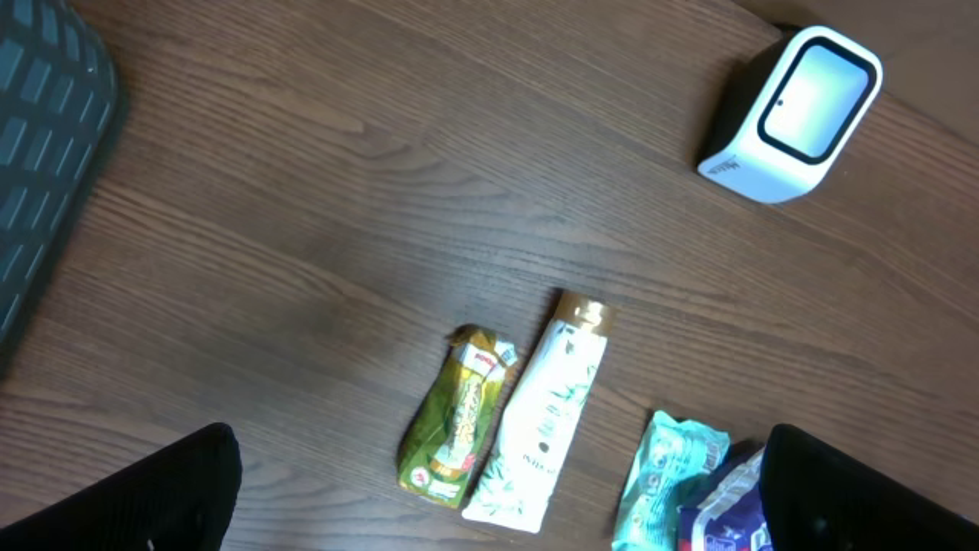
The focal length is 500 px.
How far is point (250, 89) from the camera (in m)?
0.388
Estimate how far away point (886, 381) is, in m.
0.509
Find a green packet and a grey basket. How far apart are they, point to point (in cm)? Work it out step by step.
Green packet: pixel (447, 433), depth ≈ 38.0 cm
Grey basket: pixel (58, 84), depth ≈ 28.7 cm
Difference across the image ≈ 31.8 cm
Depth difference = 38.0 - 28.7 = 9.3 cm
Distance = √(difference across the image² + depth difference²) = √(31.8² + 9.3²) = 33.1 cm
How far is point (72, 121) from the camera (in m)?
0.313
